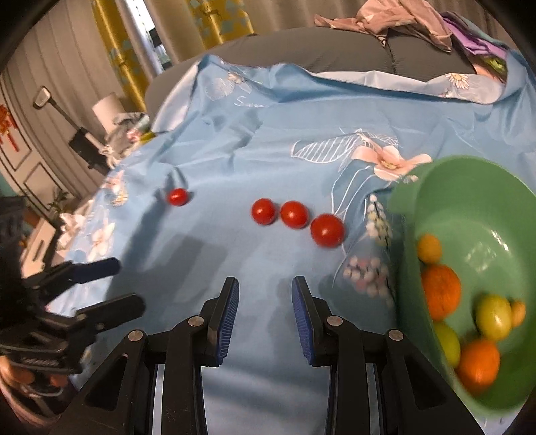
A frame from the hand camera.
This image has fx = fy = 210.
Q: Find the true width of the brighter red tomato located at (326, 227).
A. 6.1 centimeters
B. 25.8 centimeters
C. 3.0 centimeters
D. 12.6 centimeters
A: C
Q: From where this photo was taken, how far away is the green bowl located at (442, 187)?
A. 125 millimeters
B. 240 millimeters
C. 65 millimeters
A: A
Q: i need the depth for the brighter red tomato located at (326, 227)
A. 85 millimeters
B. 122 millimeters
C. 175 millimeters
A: C
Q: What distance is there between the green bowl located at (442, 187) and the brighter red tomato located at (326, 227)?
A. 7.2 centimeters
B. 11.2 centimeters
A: B
